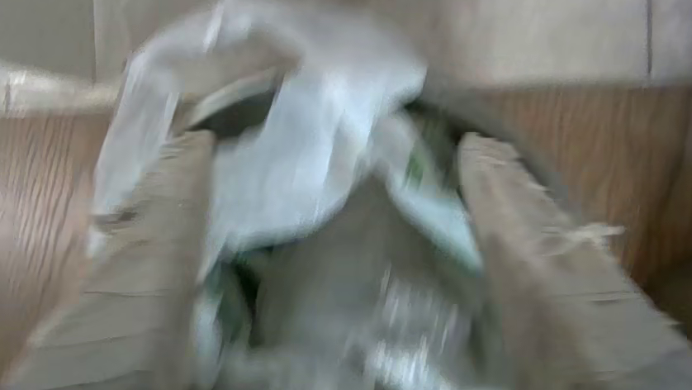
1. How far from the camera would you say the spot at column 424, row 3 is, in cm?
48.4 cm.
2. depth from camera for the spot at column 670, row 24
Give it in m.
0.471 m.
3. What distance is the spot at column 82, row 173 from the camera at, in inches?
20.5 in.
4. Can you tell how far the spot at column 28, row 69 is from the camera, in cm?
41.3 cm.
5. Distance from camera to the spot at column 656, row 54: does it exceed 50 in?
No.
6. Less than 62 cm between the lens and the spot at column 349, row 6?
Yes.
